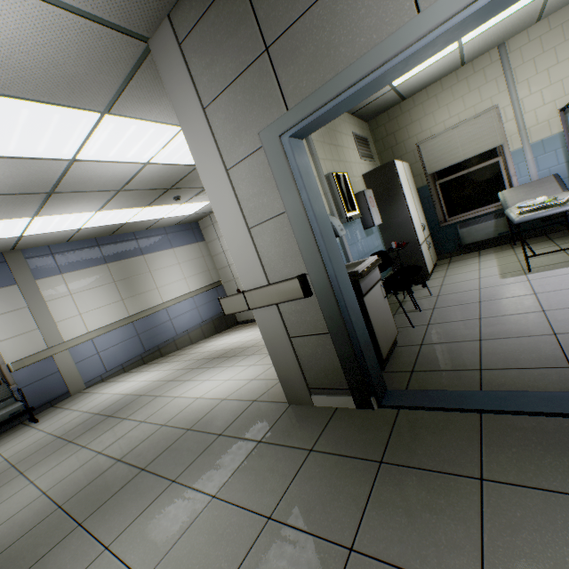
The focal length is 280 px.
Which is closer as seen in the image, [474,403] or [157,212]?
[474,403]

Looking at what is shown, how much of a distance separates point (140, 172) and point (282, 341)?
3.81m

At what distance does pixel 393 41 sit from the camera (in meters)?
1.44

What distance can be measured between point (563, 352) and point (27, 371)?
26.8 feet

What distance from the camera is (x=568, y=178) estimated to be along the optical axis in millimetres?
4750

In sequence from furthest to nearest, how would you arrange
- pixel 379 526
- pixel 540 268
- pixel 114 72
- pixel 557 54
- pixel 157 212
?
pixel 157 212 > pixel 557 54 > pixel 540 268 > pixel 114 72 > pixel 379 526

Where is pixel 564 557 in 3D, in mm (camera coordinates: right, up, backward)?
(999, -974, -1014)

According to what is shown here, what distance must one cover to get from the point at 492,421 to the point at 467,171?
17.8 feet

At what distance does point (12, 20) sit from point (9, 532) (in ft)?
12.3

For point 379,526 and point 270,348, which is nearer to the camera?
point 379,526

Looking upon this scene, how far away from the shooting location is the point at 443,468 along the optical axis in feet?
4.93

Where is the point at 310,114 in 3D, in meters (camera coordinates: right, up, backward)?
(0.16, 1.06, -1.77)

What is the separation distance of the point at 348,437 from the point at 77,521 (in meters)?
2.12

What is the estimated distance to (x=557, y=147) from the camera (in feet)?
15.5

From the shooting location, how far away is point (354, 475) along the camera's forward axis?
1661 millimetres

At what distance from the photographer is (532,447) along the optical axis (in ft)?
4.73

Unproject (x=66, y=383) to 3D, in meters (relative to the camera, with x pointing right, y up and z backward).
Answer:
(-4.71, -2.14, -6.13)

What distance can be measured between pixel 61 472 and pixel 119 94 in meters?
3.87

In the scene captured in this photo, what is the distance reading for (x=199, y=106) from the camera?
2203 mm

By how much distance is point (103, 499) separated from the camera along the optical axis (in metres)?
2.29

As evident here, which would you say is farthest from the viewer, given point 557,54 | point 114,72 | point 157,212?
point 157,212

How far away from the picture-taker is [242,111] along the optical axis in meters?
2.04

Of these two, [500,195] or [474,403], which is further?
[500,195]
